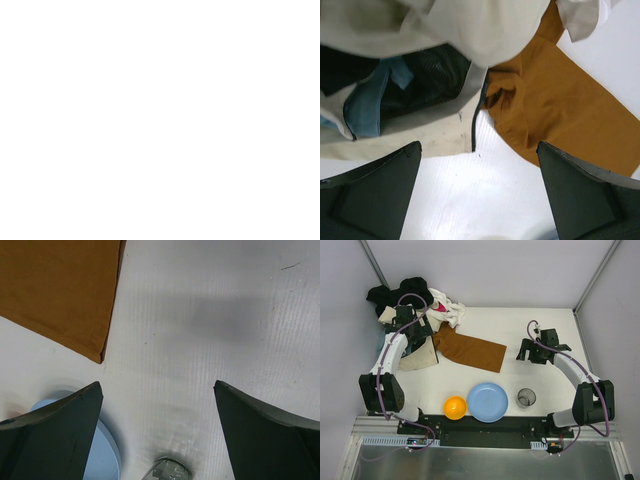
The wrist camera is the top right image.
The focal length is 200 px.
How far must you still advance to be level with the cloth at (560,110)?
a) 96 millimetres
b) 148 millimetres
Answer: b
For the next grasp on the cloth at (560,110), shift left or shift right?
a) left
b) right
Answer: b
